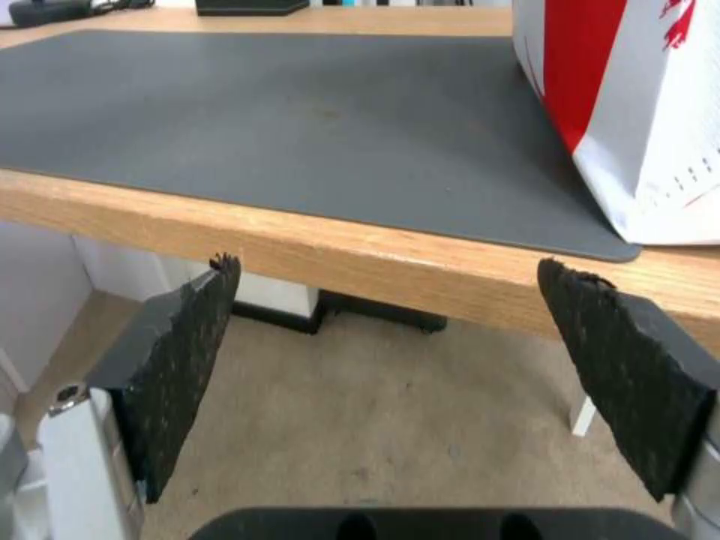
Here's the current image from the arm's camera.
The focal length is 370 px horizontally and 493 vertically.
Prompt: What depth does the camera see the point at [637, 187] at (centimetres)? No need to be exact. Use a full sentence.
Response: The camera is separated from the point at [637, 187] by 17 cm.

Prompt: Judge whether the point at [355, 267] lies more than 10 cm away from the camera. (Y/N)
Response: Y

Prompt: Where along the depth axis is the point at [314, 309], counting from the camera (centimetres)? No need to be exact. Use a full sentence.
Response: The distance between the lens and the point at [314, 309] is 128 cm.

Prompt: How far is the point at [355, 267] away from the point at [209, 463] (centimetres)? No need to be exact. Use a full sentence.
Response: The distance separating the point at [355, 267] and the point at [209, 463] is roughly 96 cm.

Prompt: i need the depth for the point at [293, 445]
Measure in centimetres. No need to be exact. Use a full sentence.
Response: The z-distance from the camera to the point at [293, 445] is 101 cm.

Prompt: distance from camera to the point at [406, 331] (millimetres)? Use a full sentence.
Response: Along the camera's viewing axis, the point at [406, 331] is 1269 mm out.

